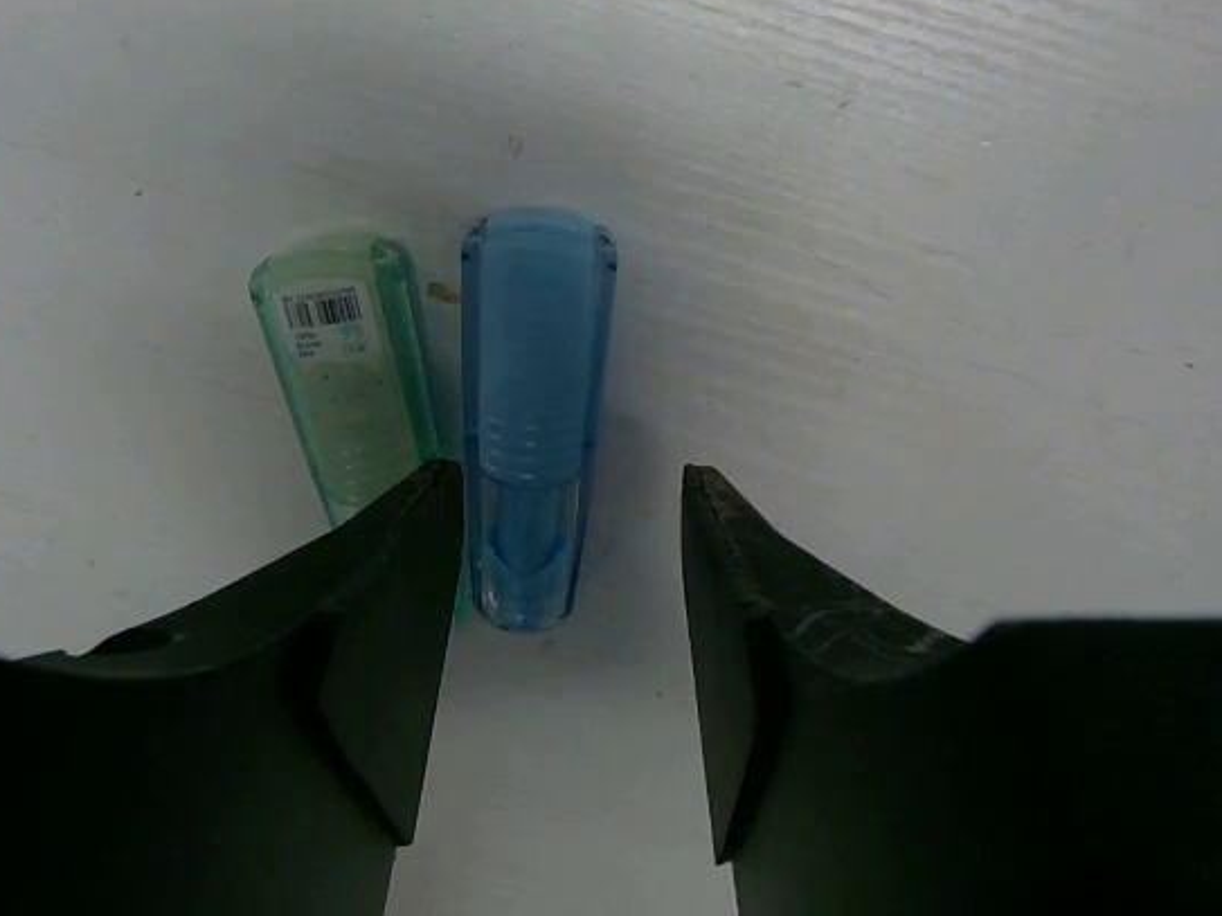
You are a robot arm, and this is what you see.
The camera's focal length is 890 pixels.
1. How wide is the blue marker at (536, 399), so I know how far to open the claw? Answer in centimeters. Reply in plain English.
About 2.4 cm.
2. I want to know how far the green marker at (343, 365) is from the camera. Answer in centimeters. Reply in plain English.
Somewhere near 15.7 cm.
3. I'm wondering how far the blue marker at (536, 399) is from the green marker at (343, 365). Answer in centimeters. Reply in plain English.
roughly 3.5 cm
